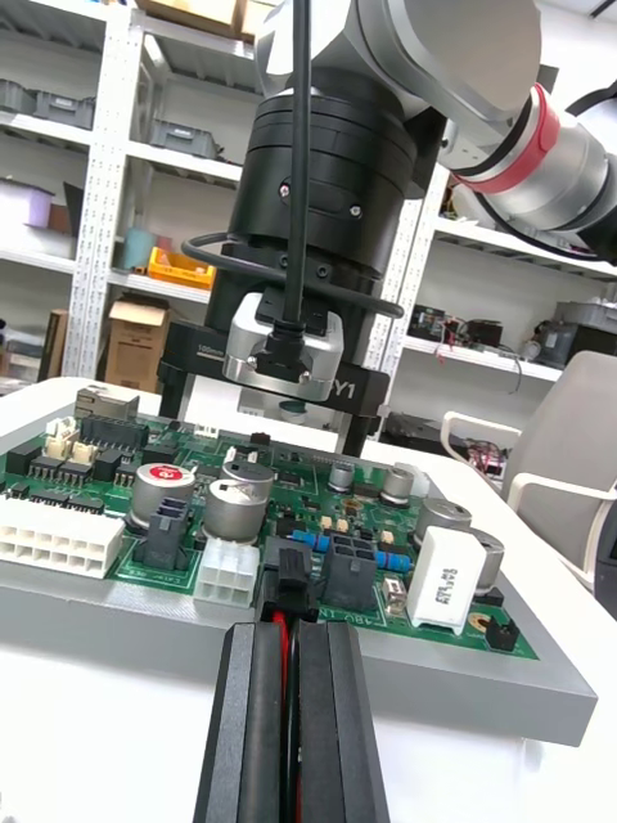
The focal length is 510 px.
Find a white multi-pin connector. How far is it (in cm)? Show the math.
Position in the image: (58, 540)
Endpoints: (51, 570), (63, 510)
Size in pixels = √((63 - 51)² + (570 - 510)²) = 61 px
Actual size ≈ 1.6 cm
Distance from the camera = focal length · actual size / size in pixels = 510 · 1.6 / 61 = 13.4 cm
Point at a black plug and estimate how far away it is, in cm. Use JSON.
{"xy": [292, 587], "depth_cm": 12.1}
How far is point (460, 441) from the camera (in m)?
2.823
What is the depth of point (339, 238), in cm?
23.7
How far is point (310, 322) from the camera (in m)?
0.193
